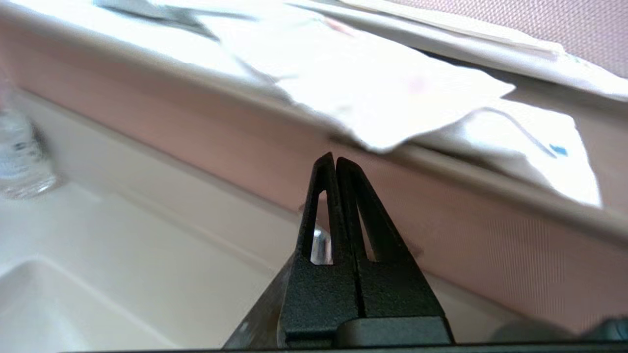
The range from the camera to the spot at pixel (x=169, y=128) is 0.323m.
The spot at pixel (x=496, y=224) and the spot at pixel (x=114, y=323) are 0.347m apart.
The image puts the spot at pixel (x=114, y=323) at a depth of 0.302m.
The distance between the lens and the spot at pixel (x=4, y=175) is 0.427m.
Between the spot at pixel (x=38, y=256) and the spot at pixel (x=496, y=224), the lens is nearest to the spot at pixel (x=496, y=224).
